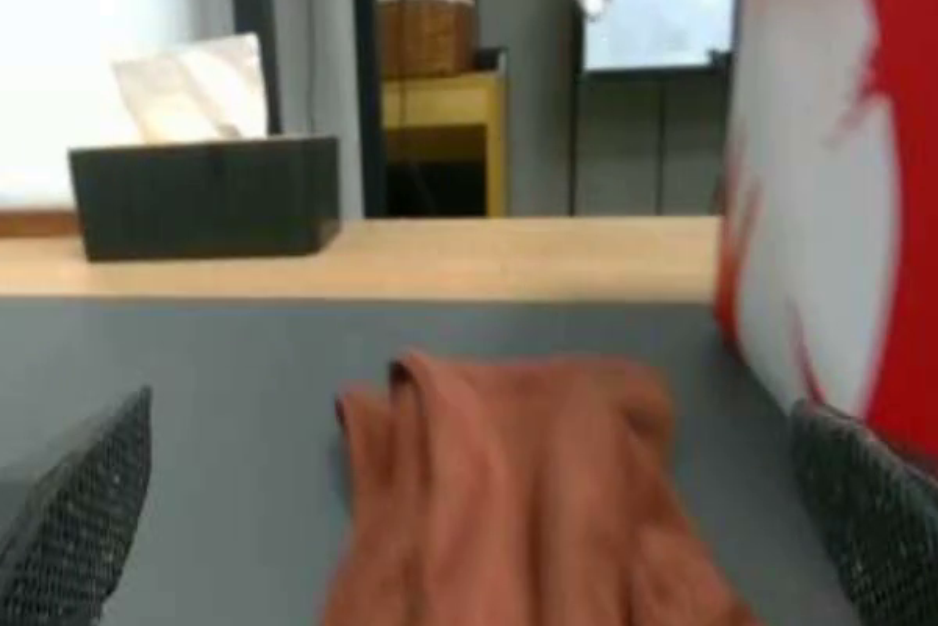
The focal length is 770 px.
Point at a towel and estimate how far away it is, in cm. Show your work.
Location: (524, 582)
Opposite edges: (327, 591), (743, 599)
Span in the image = sqrt((743 - 327)^2 + (599 - 591)^2) = 416 px
True span ≈ 12.5 cm
Distance = focal length * true span / span in the image = 770 * 12.5 / 416 = 23.1 cm
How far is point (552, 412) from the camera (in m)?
0.298
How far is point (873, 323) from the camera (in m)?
0.240
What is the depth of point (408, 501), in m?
0.267
